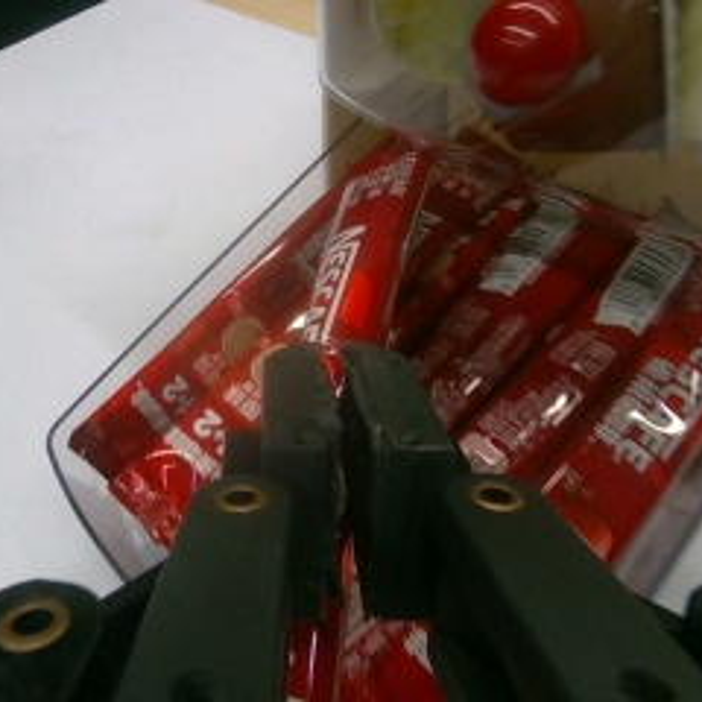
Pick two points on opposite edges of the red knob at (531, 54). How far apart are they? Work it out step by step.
Real size ≈ 1.7 cm
Endpoints: (475, 54), (586, 54)
Size in the image = 586 - 475 = 111 px
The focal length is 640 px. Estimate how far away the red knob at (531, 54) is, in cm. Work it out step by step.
Distance = focal length · real size / size in the image = 640 · 1.7 / 111 = 9.8 cm
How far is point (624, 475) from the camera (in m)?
0.128
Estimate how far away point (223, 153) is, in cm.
33.1
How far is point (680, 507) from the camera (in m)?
0.134
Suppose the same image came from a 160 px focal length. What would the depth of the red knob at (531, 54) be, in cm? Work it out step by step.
Distance = focal length · real size / size in the image = 160 · 1.7 / 111 = 2.5 cm
